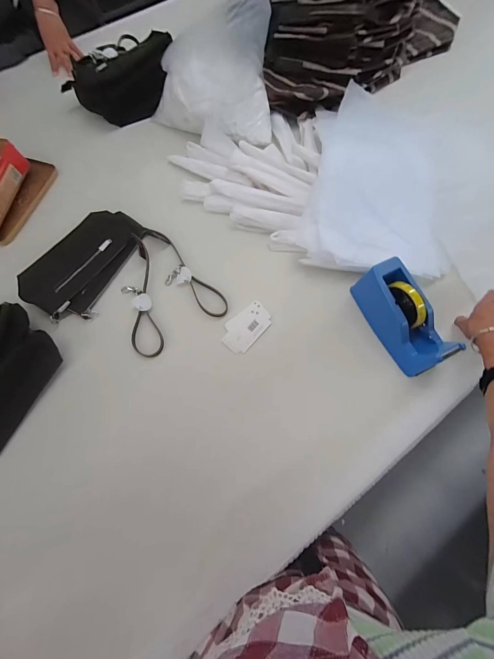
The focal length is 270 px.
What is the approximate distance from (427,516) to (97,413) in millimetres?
1234

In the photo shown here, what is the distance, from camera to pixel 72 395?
0.482 m

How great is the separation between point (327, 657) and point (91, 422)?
0.442 meters

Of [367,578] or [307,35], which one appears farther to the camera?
[307,35]

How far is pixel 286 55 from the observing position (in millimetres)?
744

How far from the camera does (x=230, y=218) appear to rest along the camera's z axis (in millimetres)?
605

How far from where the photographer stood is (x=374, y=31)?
64.3 cm

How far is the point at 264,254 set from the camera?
600mm

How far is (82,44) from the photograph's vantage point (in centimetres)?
79.9

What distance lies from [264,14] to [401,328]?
2.248 feet

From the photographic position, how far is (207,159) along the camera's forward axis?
64.8cm

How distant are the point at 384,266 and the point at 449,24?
888mm

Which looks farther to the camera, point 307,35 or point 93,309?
point 307,35

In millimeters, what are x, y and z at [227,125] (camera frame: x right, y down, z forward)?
(-46, -483, 642)

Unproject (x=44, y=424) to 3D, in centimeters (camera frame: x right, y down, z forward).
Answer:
(-35.2, 16.4, 47.1)

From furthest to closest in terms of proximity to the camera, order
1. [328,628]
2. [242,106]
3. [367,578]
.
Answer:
1. [242,106]
2. [367,578]
3. [328,628]

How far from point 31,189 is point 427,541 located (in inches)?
65.69

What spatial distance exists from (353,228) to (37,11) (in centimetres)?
103.0

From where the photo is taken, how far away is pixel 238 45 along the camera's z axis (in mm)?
577

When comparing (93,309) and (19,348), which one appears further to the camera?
(93,309)

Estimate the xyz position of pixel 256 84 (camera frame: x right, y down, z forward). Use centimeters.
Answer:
(2.1, -56.5, 62.6)

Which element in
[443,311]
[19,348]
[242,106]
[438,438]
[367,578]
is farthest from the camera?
[438,438]

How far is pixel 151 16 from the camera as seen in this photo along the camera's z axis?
0.894m
